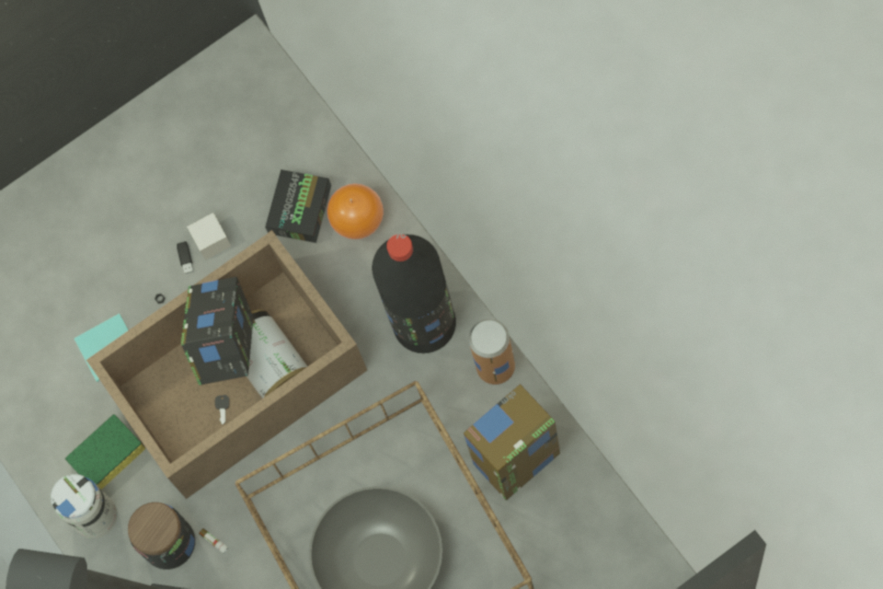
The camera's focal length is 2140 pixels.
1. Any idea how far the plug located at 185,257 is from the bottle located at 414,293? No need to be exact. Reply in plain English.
Looks like 0.4 m.
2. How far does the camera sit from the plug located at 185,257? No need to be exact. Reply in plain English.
Its depth is about 3.0 m.
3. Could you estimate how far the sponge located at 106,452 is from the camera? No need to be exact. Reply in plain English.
It's about 2.9 m away.
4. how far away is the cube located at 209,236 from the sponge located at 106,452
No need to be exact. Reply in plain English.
I'd say 0.3 m.
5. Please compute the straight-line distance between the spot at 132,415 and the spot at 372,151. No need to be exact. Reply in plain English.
I'd say 1.0 m.
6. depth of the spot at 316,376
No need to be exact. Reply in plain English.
Roughly 2.8 m.
